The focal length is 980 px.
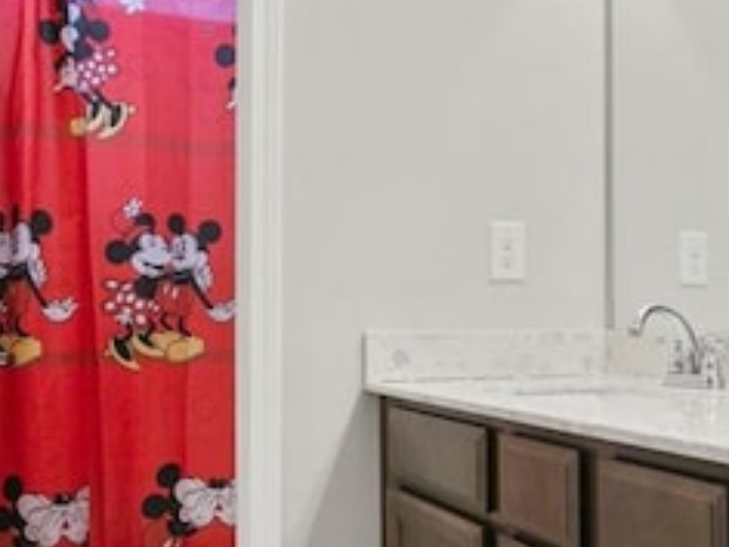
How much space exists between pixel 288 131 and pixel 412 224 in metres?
0.29

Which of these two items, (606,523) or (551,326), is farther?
(551,326)

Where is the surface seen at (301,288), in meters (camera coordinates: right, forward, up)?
(-0.11, 1.88, -0.03)

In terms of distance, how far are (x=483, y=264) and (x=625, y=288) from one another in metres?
0.31

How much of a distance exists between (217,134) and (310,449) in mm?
1200

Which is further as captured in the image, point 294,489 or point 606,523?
point 294,489

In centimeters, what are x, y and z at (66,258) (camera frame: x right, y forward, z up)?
(-72, 269, 3)

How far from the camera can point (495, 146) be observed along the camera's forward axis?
79.3 inches

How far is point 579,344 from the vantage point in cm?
203

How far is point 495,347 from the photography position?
197cm

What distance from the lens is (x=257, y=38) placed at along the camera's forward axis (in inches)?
74.1

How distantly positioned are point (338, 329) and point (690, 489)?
3.45 feet

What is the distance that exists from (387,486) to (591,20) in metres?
1.07

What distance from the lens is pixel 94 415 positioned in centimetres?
271

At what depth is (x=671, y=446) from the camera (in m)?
0.95

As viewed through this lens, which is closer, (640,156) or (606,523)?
(606,523)

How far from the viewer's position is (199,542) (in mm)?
2750

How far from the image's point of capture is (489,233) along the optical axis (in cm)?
200

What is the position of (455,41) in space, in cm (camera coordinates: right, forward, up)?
(19, 200, 46)

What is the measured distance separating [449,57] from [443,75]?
0.13 ft

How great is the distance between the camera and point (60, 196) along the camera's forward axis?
2.69 m
